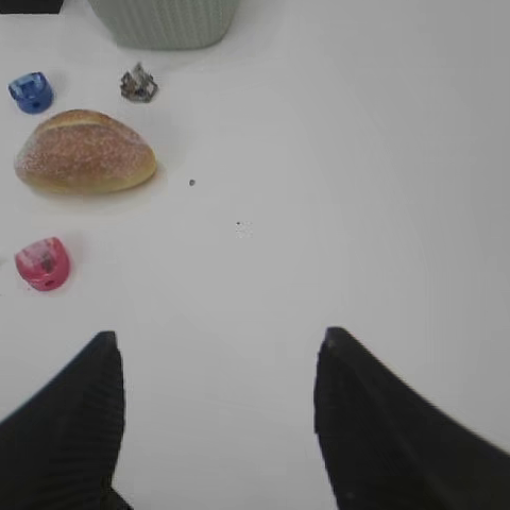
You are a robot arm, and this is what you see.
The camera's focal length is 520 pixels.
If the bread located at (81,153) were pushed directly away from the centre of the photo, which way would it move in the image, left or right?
Left.
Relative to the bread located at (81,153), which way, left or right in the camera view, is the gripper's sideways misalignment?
Right.
